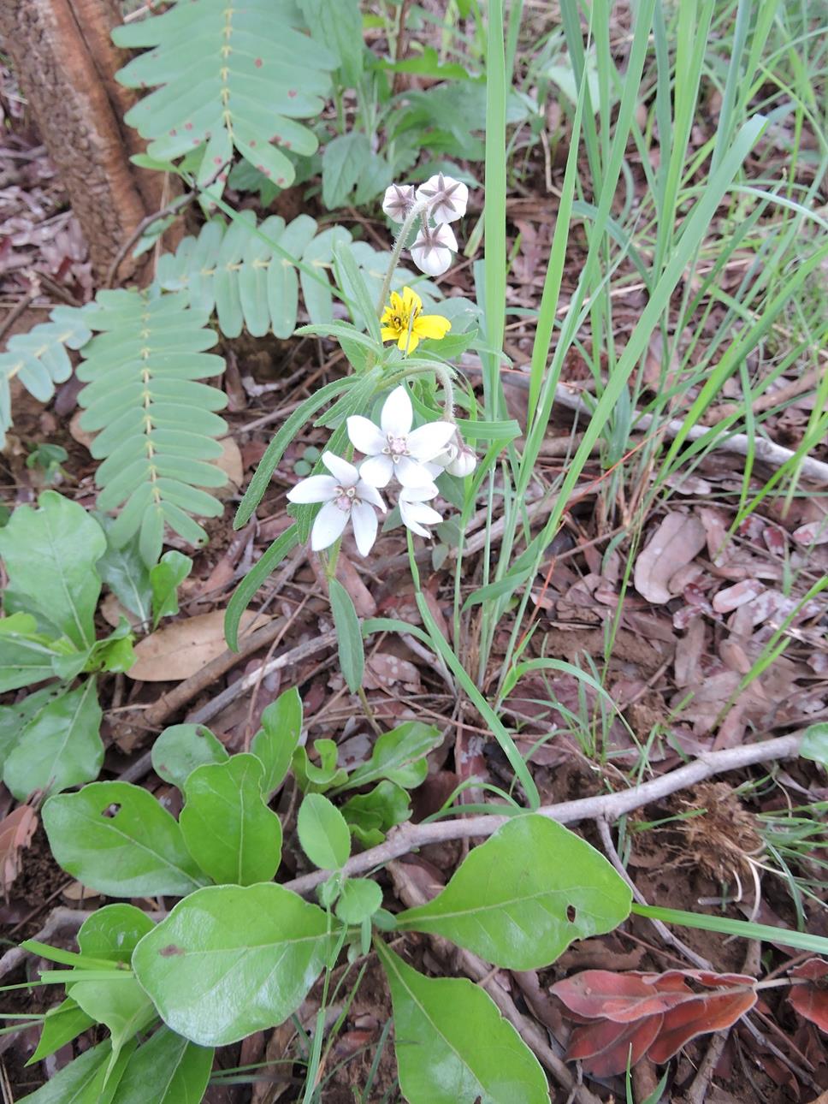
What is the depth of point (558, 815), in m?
0.496
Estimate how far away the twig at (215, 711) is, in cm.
56.4
